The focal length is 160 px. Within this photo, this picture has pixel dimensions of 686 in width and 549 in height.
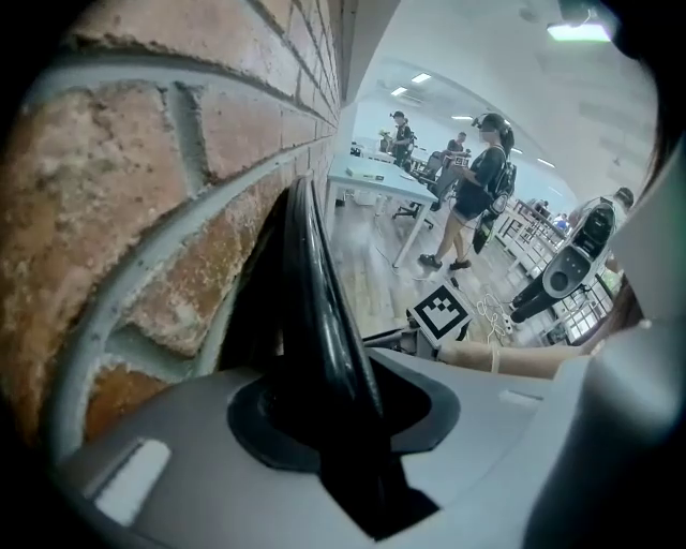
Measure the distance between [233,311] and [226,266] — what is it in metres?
0.03

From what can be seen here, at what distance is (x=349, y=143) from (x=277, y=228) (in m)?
2.25

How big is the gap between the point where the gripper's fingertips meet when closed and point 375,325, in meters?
1.08

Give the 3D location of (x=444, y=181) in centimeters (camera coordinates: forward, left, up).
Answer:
(190.8, -143.8, 126.6)

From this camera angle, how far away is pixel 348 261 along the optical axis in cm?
154.4

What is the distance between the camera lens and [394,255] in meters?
1.73

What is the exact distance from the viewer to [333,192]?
3.476ft

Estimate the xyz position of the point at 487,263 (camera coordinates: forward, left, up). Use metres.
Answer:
(2.011, -2.225, 0.117)

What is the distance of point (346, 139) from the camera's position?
5.632 ft

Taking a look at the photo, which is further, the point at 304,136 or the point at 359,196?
the point at 359,196

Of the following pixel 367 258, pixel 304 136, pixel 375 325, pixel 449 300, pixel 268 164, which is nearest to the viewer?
pixel 268 164

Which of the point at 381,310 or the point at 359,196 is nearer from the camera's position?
the point at 381,310

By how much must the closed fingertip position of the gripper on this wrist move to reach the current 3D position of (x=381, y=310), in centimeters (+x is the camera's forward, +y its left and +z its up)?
(109.9, -28.6, -25.2)

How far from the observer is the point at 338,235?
1.82 m

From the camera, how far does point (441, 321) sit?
181 mm

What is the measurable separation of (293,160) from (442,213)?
3659 mm

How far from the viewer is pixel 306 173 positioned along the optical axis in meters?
0.29

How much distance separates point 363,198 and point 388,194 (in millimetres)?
1581

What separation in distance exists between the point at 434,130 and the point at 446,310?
514.3 centimetres

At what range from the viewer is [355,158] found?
167.2cm

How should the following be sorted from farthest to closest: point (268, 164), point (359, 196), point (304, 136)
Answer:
point (359, 196)
point (304, 136)
point (268, 164)

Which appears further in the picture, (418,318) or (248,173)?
(418,318)

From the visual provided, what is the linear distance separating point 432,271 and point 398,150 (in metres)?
2.38

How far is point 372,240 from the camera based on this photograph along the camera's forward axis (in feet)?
6.09

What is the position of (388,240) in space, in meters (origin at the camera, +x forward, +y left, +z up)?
(1.923, -0.560, 0.370)

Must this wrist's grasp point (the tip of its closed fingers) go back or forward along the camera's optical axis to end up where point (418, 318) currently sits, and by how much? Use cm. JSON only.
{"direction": "forward", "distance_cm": 8.4}

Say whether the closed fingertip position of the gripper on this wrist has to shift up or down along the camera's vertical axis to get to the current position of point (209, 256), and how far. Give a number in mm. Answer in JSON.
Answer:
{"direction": "up", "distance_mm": 61}
